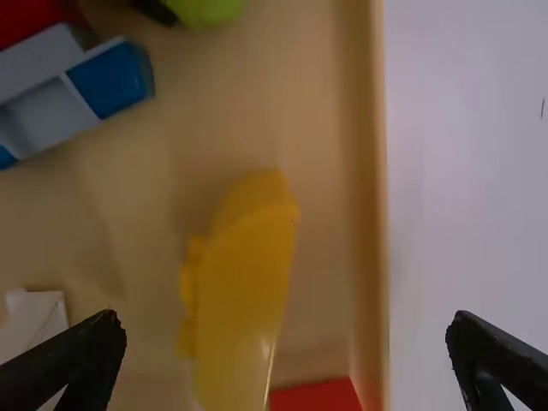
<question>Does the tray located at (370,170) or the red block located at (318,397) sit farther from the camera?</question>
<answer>red block</answer>
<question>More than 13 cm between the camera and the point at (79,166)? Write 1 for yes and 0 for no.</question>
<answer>0</answer>
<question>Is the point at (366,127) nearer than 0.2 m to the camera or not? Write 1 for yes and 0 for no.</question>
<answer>1</answer>
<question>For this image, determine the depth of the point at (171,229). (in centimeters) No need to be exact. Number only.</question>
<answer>10</answer>
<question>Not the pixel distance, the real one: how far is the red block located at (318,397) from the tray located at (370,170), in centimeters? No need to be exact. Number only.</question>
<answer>8</answer>
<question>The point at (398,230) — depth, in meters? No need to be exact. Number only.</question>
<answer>0.11</answer>
